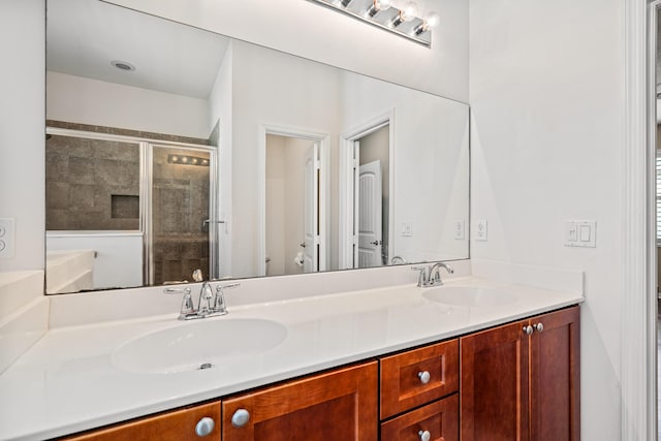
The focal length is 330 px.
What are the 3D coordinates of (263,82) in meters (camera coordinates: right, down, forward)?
(-0.26, -0.55, 1.30)

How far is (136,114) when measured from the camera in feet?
3.59

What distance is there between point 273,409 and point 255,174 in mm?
850

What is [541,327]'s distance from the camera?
119cm

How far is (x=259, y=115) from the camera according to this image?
1.29m

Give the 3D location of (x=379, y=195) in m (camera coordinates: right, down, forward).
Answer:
(0.24, -0.12, 1.62)

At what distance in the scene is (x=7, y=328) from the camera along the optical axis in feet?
2.32

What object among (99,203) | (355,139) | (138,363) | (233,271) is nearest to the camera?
(138,363)

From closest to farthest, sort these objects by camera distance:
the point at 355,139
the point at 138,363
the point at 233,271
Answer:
the point at 138,363 → the point at 233,271 → the point at 355,139

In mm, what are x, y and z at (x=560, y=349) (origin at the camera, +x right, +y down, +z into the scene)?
(894, 502, 1273)

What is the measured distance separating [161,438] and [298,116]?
115 centimetres

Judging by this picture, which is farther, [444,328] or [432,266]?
[432,266]

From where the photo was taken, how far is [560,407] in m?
1.27

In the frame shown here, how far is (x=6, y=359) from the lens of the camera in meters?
0.69

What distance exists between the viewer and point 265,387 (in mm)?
690

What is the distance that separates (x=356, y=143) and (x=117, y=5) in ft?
3.28

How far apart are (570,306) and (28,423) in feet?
5.42

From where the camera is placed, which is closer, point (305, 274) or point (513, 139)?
point (305, 274)

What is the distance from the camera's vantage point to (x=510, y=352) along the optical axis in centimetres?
110

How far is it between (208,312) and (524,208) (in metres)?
1.46

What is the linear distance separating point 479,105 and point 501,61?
0.75 ft

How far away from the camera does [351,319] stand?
1.06 m

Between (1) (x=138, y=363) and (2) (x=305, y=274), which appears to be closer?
(1) (x=138, y=363)
